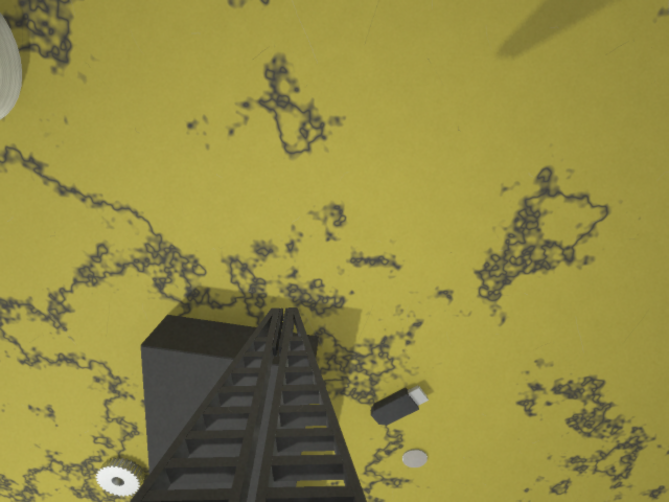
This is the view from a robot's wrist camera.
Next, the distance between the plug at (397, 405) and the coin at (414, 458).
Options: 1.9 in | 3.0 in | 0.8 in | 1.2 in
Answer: 3.0 in
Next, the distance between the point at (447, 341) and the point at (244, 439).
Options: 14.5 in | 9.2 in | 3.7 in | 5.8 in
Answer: 9.2 in
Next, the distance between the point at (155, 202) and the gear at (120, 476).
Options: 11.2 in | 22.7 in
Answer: 11.2 in
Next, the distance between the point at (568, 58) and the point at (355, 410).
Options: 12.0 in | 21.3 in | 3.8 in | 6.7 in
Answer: 12.0 in
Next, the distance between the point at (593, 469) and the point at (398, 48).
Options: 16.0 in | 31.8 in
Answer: 16.0 in
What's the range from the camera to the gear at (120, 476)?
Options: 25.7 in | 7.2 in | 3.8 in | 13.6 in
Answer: 13.6 in
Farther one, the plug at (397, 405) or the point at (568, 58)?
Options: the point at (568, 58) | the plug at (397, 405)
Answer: the plug at (397, 405)
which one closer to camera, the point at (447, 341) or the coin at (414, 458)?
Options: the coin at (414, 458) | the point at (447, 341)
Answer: the point at (447, 341)
